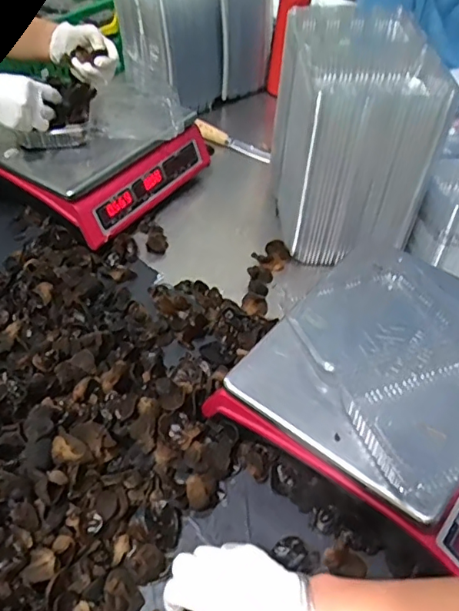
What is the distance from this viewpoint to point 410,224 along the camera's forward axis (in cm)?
76.1

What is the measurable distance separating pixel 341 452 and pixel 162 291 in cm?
35.3

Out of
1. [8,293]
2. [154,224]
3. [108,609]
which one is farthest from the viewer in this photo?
[154,224]

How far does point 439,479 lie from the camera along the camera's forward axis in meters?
0.449

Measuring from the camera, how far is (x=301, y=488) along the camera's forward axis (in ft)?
1.794

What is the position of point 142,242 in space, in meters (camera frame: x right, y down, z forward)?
(-0.133, -0.096, 0.808)

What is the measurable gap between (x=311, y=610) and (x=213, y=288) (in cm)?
43.2

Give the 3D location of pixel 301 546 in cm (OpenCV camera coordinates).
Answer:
(6.8, 22.9, 50.0)

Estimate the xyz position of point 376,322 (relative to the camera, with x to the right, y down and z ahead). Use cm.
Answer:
(15.6, 1.8, 57.2)

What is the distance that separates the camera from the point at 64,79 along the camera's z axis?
2.912ft

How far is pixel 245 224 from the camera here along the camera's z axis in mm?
879

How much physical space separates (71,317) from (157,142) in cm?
32.8

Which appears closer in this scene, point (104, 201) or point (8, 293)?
point (8, 293)

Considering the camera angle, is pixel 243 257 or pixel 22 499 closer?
pixel 22 499

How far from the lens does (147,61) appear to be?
106.9cm

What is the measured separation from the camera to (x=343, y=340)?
1.803ft

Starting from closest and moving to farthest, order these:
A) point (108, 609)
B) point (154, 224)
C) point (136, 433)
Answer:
point (108, 609) < point (136, 433) < point (154, 224)

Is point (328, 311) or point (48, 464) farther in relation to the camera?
point (328, 311)

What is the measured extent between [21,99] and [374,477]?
25.32 inches

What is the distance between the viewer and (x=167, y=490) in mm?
515

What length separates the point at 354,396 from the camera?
508 millimetres

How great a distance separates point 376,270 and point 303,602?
37.6cm

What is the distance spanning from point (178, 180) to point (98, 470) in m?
0.545
